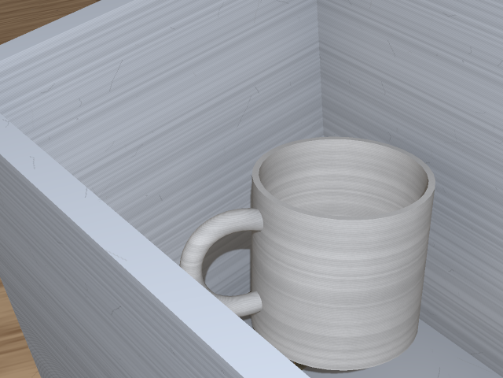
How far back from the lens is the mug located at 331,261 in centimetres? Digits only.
35.6
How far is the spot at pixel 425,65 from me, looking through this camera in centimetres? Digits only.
38.1
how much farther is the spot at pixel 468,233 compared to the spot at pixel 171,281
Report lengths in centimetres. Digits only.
19.1
